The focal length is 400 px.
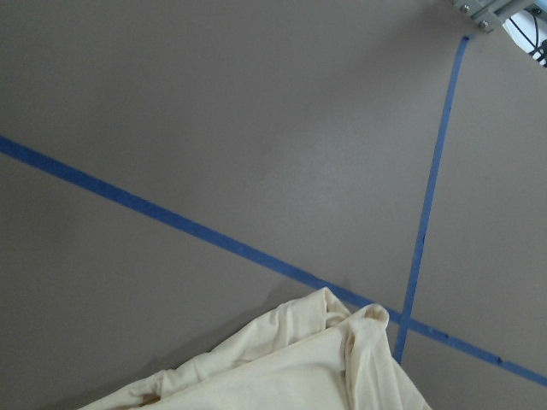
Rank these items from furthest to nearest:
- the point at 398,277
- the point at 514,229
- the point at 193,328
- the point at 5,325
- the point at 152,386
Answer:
1. the point at 514,229
2. the point at 398,277
3. the point at 193,328
4. the point at 152,386
5. the point at 5,325

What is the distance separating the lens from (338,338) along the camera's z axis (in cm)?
30.4

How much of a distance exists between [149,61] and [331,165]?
16.2 cm

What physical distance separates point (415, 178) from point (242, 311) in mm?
210

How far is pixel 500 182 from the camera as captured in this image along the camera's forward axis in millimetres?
433

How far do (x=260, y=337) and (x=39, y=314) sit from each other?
13.7 centimetres

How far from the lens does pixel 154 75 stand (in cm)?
28.0

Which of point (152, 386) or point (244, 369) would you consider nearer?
point (152, 386)

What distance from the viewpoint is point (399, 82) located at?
0.39 meters

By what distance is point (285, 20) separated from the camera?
0.34 meters

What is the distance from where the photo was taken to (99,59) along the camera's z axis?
0.27 meters

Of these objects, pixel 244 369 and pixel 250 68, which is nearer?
pixel 244 369

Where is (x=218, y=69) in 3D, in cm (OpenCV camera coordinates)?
(-4.2, -10.5, 30.3)

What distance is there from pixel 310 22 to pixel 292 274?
0.22m

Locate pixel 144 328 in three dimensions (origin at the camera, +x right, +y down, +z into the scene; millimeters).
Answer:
(-82, 76, 250)

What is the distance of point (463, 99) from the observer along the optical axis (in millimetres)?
429

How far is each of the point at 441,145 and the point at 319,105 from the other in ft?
0.48

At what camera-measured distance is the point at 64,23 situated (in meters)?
0.26

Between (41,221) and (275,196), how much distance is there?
0.515ft

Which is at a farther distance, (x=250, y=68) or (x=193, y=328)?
(x=250, y=68)

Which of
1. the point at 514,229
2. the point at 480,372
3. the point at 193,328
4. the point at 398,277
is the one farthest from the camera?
the point at 514,229

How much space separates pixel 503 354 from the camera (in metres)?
0.39

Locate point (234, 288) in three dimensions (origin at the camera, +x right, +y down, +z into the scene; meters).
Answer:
(-0.028, 0.057, 0.279)
